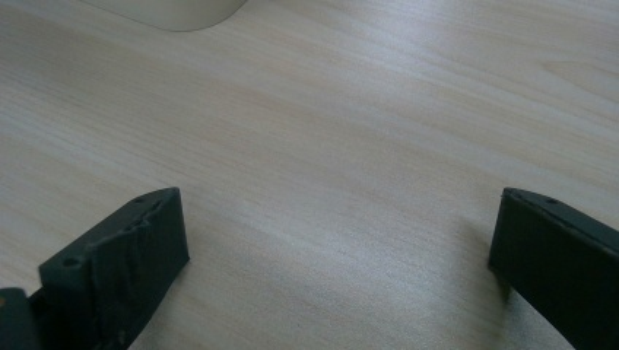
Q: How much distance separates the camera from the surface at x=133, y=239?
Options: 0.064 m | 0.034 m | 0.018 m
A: 0.064 m
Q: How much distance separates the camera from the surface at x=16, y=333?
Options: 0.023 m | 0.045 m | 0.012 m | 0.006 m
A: 0.045 m
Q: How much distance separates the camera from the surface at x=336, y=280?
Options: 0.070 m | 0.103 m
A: 0.103 m
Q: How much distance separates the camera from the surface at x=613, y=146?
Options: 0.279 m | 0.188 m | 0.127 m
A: 0.127 m
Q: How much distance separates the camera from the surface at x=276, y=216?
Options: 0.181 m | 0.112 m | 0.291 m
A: 0.112 m
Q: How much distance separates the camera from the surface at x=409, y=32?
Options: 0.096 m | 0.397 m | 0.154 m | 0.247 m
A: 0.154 m
